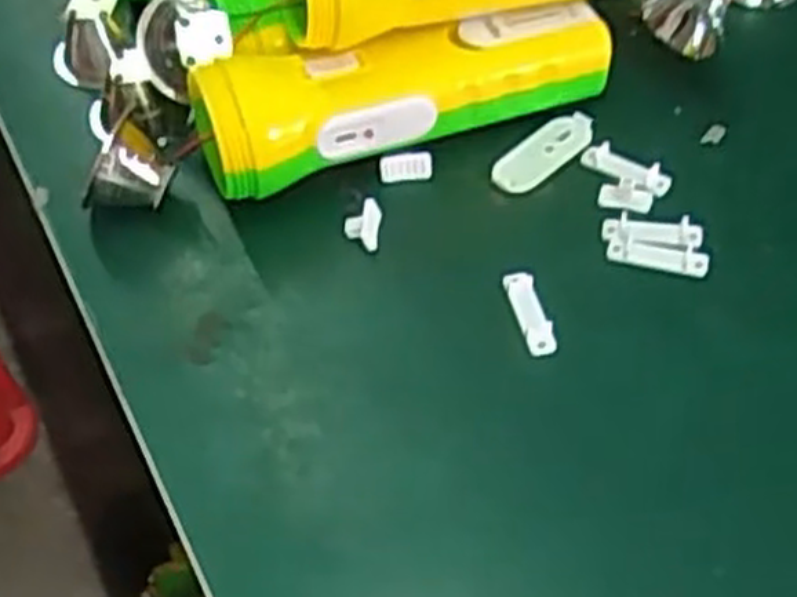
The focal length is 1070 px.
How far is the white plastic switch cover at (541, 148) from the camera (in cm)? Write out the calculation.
Edges: (497, 190), (591, 117)
Actual span ≈ 4.7 cm
Apparent span = √((591 - 497)² + (190 - 117)²) = 119 px
Depth = focal length · actual span / apparent span = 1070 · 4.7 / 119 = 42.3 cm
